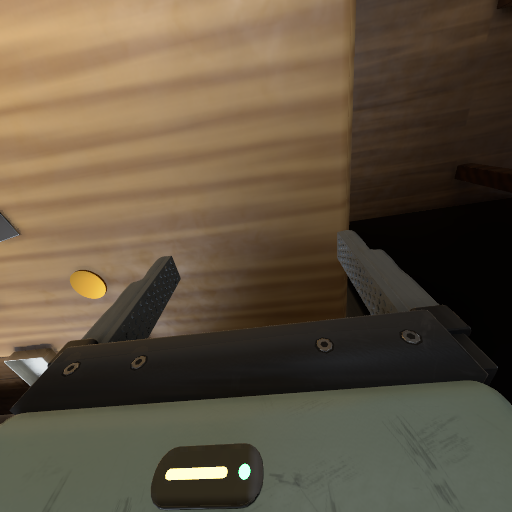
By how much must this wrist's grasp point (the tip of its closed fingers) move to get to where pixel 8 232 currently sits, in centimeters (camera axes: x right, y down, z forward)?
(-38.0, -3.7, 19.1)

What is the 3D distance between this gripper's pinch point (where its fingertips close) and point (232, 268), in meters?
0.221

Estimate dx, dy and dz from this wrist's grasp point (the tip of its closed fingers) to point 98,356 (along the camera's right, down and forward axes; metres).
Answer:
(-0.045, 0.029, -0.087)

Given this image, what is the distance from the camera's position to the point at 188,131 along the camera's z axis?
0.274 metres

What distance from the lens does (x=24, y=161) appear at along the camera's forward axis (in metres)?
0.296

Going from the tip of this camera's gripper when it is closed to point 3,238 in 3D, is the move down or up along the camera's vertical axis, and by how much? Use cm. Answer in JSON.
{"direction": "up", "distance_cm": 2.8}

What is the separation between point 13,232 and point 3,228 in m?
0.014

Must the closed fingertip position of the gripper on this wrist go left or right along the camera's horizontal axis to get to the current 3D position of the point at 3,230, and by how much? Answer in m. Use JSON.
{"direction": "left", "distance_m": 0.386}

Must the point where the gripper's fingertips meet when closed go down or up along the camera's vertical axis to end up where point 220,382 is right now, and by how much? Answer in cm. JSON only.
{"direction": "down", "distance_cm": 2.9}

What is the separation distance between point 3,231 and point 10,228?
1.5 cm

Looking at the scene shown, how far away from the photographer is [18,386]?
1908 mm

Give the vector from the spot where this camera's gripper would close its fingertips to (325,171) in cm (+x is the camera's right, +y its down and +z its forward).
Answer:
(9.3, -11.1, 14.0)

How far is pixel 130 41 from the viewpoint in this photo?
0.771ft

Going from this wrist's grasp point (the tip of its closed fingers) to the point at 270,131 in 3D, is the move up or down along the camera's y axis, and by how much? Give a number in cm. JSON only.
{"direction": "up", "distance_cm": 15.2}

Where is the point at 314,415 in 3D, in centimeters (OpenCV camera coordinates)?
(1.1, 3.1, 4.3)

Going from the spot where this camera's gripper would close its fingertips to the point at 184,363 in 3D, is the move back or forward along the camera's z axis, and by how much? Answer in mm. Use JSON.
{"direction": "back", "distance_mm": 94}

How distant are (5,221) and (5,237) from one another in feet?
0.100

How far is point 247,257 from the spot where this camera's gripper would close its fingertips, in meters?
0.206

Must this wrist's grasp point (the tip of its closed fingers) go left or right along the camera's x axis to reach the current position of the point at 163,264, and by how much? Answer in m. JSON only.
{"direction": "left", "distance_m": 0.058}

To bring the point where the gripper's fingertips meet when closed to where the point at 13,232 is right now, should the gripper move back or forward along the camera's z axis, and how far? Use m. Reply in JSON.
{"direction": "forward", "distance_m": 0.190}
